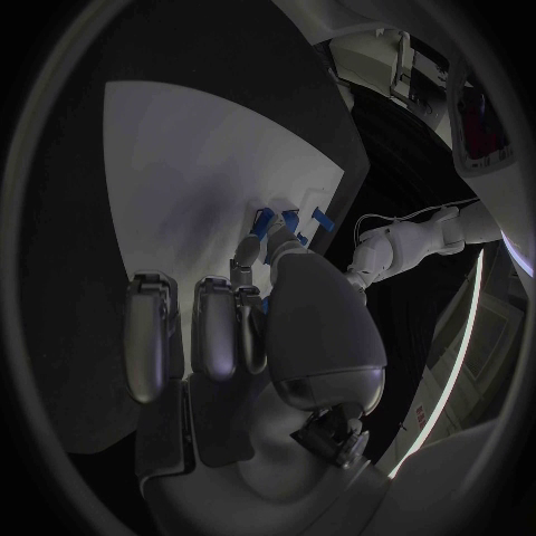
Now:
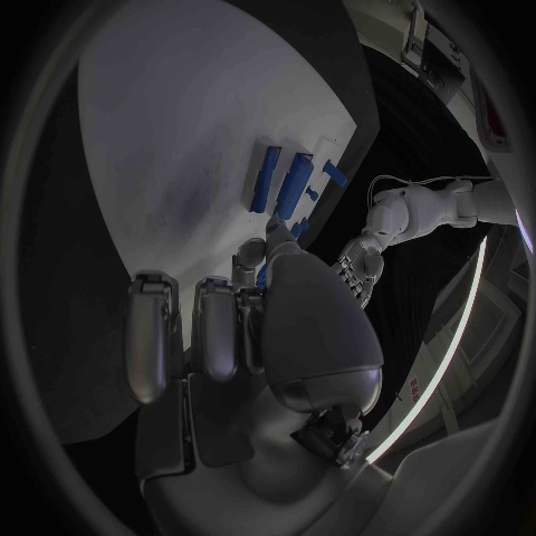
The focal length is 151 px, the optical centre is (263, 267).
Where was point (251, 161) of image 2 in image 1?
[244, 220]
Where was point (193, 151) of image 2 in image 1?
[196, 217]
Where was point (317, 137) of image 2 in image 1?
[304, 191]
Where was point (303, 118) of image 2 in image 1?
[289, 178]
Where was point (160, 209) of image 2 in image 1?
[169, 260]
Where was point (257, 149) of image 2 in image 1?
[249, 210]
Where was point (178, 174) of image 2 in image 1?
[184, 235]
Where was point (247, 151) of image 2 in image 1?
[240, 213]
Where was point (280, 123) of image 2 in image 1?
[269, 186]
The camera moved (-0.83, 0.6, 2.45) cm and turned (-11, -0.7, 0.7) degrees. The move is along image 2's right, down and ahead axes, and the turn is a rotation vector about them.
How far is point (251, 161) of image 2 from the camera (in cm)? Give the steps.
In image 1: (244, 220)
Lens distortion: too large to triangulate
Depth by eye ~ 11.5 cm
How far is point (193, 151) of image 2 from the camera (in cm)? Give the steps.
In image 1: (196, 217)
Lens distortion: too large to triangulate
Depth by eye ~ 7.5 cm
